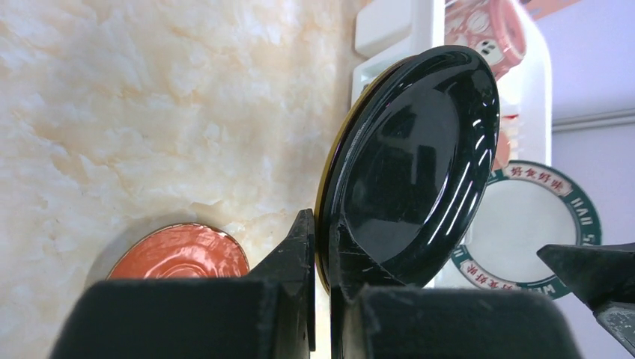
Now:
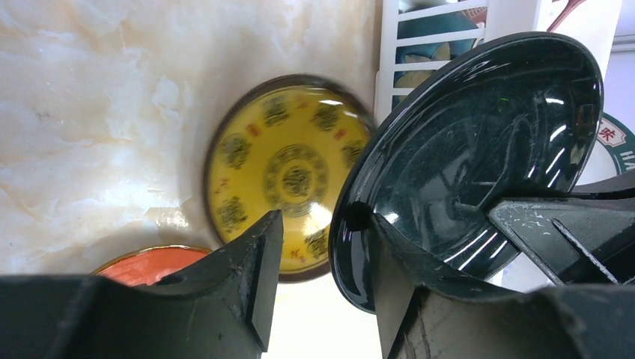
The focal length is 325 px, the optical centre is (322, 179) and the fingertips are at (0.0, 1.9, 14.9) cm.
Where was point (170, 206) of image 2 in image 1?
[206, 203]
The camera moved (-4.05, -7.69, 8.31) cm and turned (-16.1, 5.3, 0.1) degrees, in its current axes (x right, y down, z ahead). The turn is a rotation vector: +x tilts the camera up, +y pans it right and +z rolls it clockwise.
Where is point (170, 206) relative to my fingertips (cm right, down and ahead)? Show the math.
In image 1: (206, 203)
Lens distortion: small
Corrected for the turn = (206, 203) rotated by (16.1, -5.3, -0.1) degrees = (168, 110)
Disparity in y = 110 - 206 = -96 px
Pixels from centre = 110 - 179 = -69 px
Depth = (focal length * move down - pixels from centre * move ahead) / disparity = (325 * (-7.69) - (-69) * 8.31) / (-96) = (-2499.25 - (-573.39)) / (-96) = -1925.86 / (-96) = 20.1 cm
Right of the camera = (x - centre x) * depth / focal length = (170 - 322) * 20.1 / 325 = -9.4 cm
Down from the camera = (y - centre y) * depth / focal length = (206 - 179) * 20.1 / 325 = 1.7 cm
Offset = (right, down, depth) - fingertips = (-9.4, 1.7, 20.1) - (0.0, 1.9, 14.9) = (-9.4, -0.2, 5.2) cm
Is that point where the fingertips would close? no
